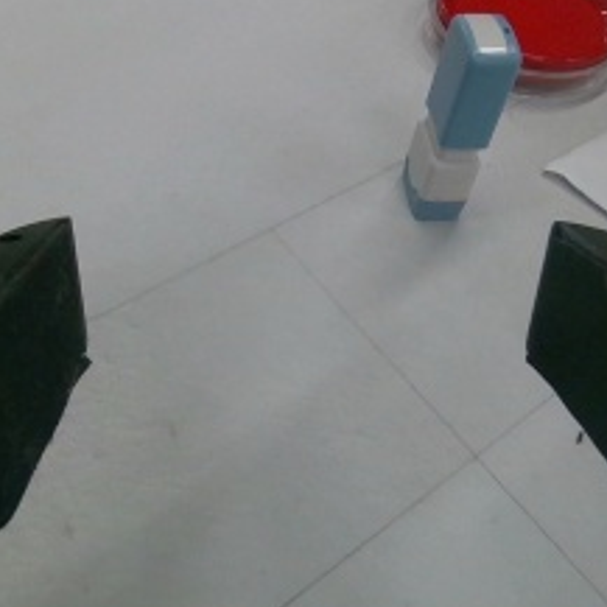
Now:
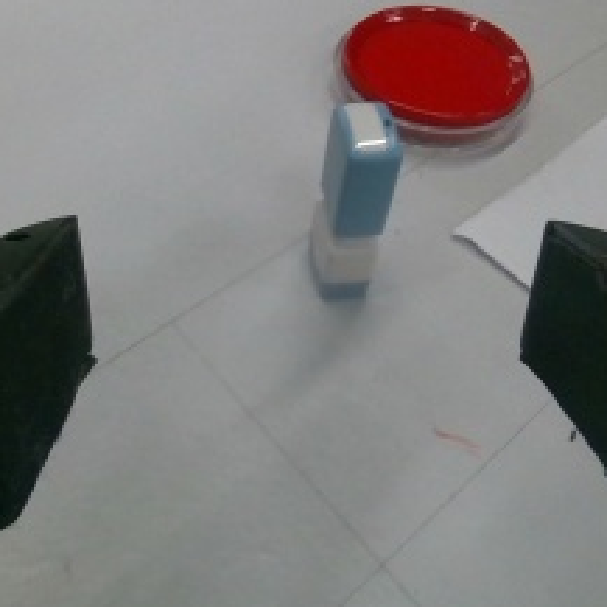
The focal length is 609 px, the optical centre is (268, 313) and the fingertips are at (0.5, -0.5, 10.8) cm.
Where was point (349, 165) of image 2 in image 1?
[468, 69]
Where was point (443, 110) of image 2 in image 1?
[537, 55]
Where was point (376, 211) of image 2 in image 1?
[485, 123]
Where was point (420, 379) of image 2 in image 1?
[513, 295]
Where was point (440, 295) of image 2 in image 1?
[531, 223]
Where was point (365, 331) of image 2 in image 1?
[458, 249]
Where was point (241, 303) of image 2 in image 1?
[338, 217]
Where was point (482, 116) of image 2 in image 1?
[576, 62]
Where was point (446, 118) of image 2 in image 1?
[539, 62]
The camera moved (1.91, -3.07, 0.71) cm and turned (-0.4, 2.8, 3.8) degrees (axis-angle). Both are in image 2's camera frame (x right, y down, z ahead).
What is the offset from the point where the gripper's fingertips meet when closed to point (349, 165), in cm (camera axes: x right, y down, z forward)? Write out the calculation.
Match in image 1: (468, 69)
Lens distortion: small
Without the rotation = (468, 69) rotated by (0.4, -2.8, -3.8) degrees = (420, 56)
Parallax in y = 56 − 165 = -109 px
Pixels from centre = 56 − 313 = -257 px
Depth = (focal length × move down − pixels from centre × move ahead) ÷ parallax = (609 × (-3.07) − (-257) × 0.71) ÷ (-109) = (-1869.63 − (-182.47)) ÷ (-109) = -1687.16 ÷ (-109) = 15.5 cm
Right of the camera = (x − centre x) × depth ÷ focal length = (349 − 268) × 15.5 ÷ 609 = 2.1 cm
Down from the camera = (y − centre y) × depth ÷ focal length = (165 − 313) × 15.5 ÷ 609 = -3.8 cm
From the fingertips = (right, down, depth) − fingertips = (2.1, -3.8, 15.5) − (0.5, -0.5, 10.8) = (1.6, -3.3, 4.7) cm
Between the fingers? no
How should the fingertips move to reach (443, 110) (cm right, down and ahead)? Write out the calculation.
Match in image 1: (537, 55)
Lens distortion: small
Without the rotation = (537, 55) rotated by (0.4, -2.8, -3.8) degrees = (486, 39)
Parallax in y = 39 − 110 = -71 px
Pixels from centre = 39 − 313 = -274 px
Depth = (focal length × move down − pixels from centre × move ahead) ÷ parallax = (609 × (-3.07) − (-274) × 0.71) ÷ (-71) = (-1869.63 − (-194.54)) ÷ (-71) = -1675.09 ÷ (-71) = 23.6 cm
Right of the camera = (x − centre x) × depth ÷ focal length = (443 − 268) × 23.6 ÷ 609 = 6.8 cm
Down from the camera = (y − centre y) × depth ÷ focal length = (110 − 313) × 23.6 ÷ 609 = -7.9 cm
From the fingertips = (right, down, depth) − fingertips = (6.8, -7.9, 23.6) − (0.5, -0.5, 10.8) = (6.3, -7.4, 12.8) cm
Between the fingers? no
